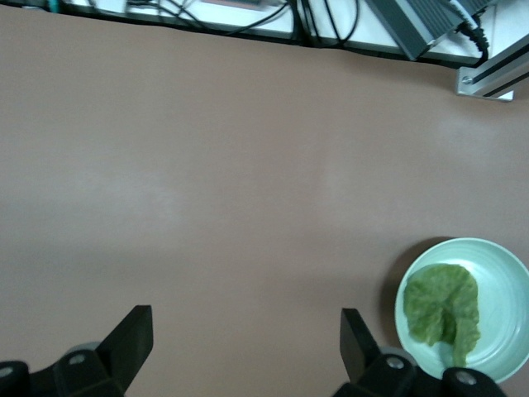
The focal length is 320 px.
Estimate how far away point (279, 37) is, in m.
0.474
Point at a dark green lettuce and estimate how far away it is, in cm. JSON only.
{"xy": [441, 304], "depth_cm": 43.0}
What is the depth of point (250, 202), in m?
0.440
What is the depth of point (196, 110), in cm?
44.5
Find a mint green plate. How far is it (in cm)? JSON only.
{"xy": [506, 270], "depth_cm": 43.5}
